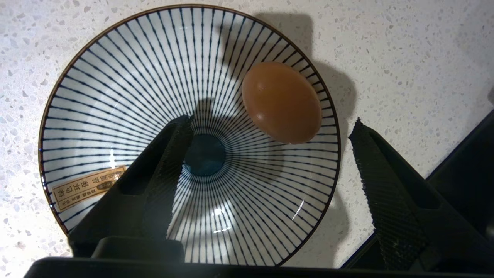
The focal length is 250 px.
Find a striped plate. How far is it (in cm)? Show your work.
Position in the image: (115, 96)
Endpoints: (48, 99), (339, 165)
Size in pixels = sqrt((339 - 48)^2 + (165 - 99)^2) = 298 px
True size: about 18.2 cm
Depth = focal length * true size / size in pixels = 250 * 18.2 / 298 = 15.3 cm
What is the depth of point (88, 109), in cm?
15.1
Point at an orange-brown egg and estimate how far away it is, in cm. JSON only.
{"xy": [281, 102], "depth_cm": 14.9}
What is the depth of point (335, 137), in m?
0.17
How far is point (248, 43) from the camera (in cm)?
16.0
